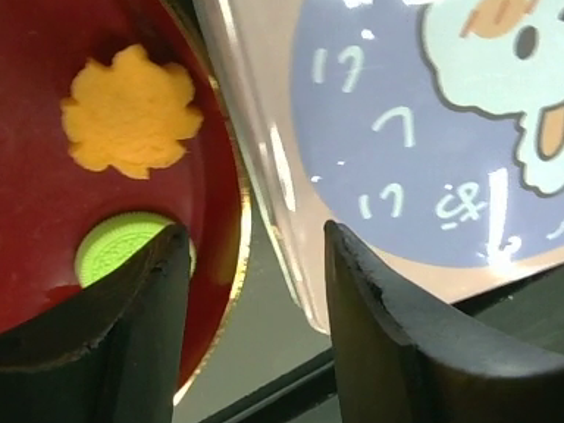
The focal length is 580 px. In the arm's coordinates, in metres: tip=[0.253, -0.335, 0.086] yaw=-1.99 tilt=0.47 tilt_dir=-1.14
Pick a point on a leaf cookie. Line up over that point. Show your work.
Leaf cookie: pixel (131, 112)
Going straight down, the gripper lands at: (201, 136)
Offset right in the picture: about -0.022 m
Offset up in the picture: about 0.012 m
Picture right, in the arm's axes = (cos(yaw), sin(yaw)) = (cos(-1.99), sin(-1.99)) = (-0.407, -0.913)
Picture up, in the arm's axes = (-sin(yaw), cos(yaw)) = (0.913, -0.407)
Move = offset right * picture right + offset up * picture up = -0.022 * (-0.407, -0.913) + 0.012 * (0.913, -0.407) = (0.020, 0.015) m
Goal = tip + move = (0.253, -0.335) + (0.020, 0.015) = (0.273, -0.320) m
Length of the move = sqrt(0.020^2 + 0.015^2) = 0.025 m
Lined up before moving (within 0.02 m)? 0.025 >= 0.02, so no
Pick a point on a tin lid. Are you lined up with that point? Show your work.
Tin lid: pixel (479, 31)
Going straight down, the gripper lands at: (201, 136)
Offset right in the picture: about 0.070 m
Offset up in the picture: about 0.043 m
Picture right, in the arm's axes = (cos(yaw), sin(yaw)) = (cos(-1.99), sin(-1.99)) = (-0.407, -0.913)
Picture up, in the arm's axes = (-sin(yaw), cos(yaw)) = (0.913, -0.407)
Move = offset right * picture right + offset up * picture up = 0.070 * (-0.407, -0.913) + 0.043 * (0.913, -0.407) = (0.011, -0.081) m
Goal = tip + move = (0.253, -0.335) + (0.011, -0.081) = (0.264, -0.416) m
Length of the move = sqrt(0.011^2 + (-0.081)^2) = 0.082 m
Lined up (within 0.02 m)? 0.082 >= 0.02, so no
